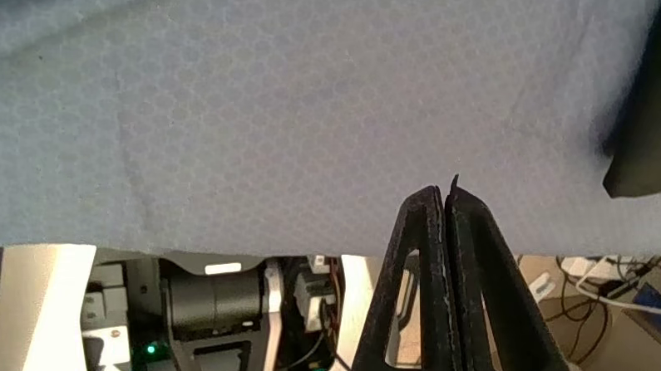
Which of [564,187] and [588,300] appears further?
[588,300]

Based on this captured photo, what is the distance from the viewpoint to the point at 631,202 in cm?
34.5

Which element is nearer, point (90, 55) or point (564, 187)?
point (90, 55)

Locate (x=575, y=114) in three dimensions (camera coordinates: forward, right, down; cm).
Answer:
(28.7, 13.8, -4.1)

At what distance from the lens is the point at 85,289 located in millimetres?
630

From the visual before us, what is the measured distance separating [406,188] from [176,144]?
0.381ft

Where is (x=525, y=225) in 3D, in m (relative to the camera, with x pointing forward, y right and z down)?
(0.333, 0.127, 0.025)

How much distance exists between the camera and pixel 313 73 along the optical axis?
23.0 cm

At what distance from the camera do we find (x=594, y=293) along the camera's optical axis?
4.106 feet

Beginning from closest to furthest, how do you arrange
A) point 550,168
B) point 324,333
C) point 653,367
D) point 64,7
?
1. point 64,7
2. point 550,168
3. point 324,333
4. point 653,367

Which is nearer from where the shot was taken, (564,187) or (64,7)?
(64,7)

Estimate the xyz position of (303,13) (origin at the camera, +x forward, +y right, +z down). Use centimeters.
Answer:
(21.5, -0.9, -6.7)

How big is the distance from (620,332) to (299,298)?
3.173 feet

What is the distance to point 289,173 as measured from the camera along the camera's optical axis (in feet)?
0.84

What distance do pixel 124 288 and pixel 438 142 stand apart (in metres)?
0.51

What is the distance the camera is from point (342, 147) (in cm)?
25.4

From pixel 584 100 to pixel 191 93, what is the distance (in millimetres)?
205

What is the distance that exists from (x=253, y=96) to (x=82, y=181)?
7.6 centimetres

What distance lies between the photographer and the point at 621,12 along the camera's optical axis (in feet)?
0.86

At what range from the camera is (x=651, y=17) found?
0.27 metres

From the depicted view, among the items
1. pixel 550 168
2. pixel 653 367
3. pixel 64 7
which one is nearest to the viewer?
pixel 64 7

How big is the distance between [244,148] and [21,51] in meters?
0.09

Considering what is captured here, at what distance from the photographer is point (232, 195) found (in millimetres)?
254
